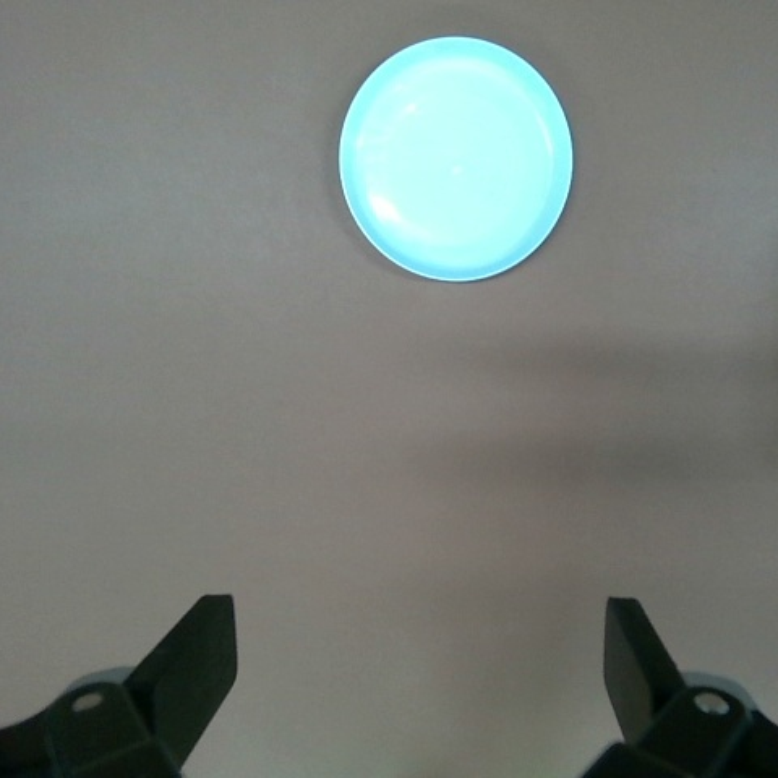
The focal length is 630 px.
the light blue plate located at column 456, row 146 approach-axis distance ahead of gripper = 14 inches
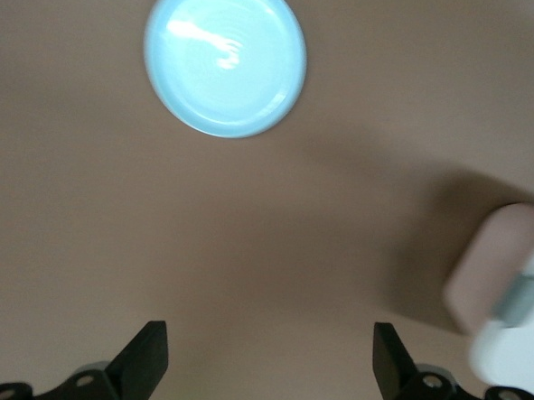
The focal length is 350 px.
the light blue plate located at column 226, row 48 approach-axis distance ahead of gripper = 11 inches
